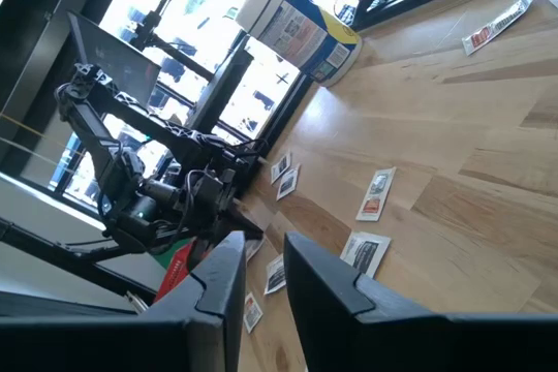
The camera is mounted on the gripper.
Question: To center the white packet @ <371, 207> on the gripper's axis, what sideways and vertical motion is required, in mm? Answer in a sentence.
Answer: Move the gripper 126 millimeters to the right and 84 millimeters down.

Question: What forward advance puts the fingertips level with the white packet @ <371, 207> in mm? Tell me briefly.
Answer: 219 millimeters from the fingertips.

